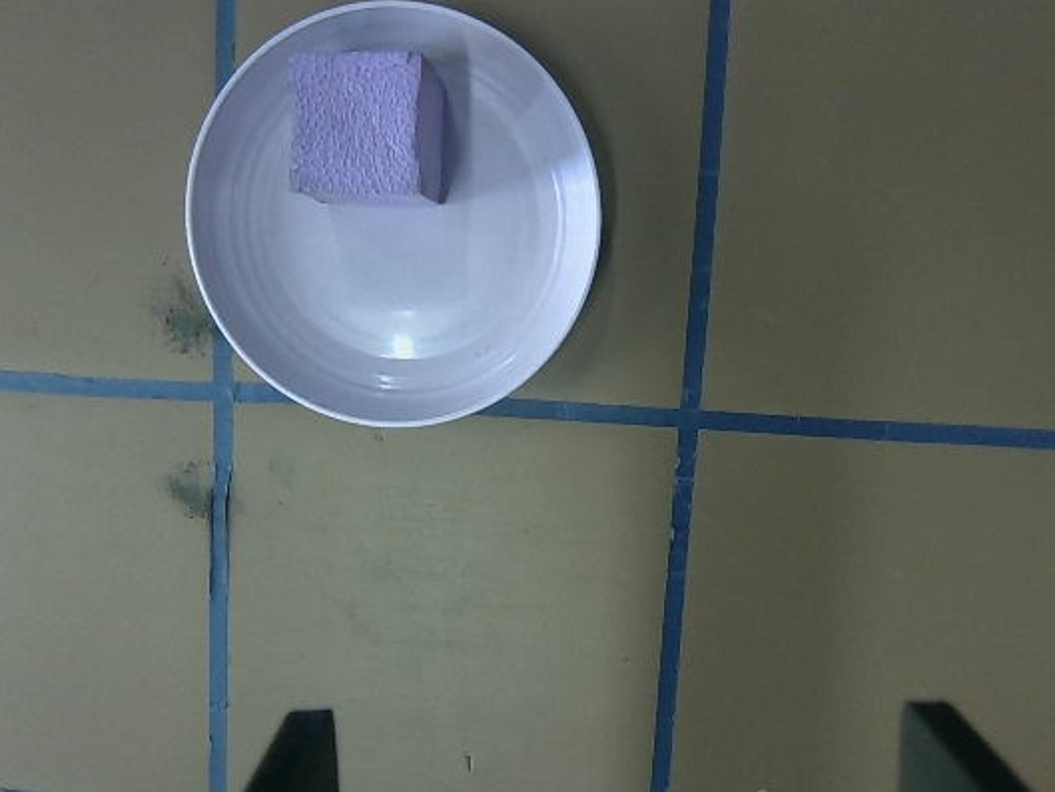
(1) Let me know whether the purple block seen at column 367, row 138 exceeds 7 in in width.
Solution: No.
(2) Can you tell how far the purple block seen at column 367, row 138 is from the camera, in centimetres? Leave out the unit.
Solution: 39.6
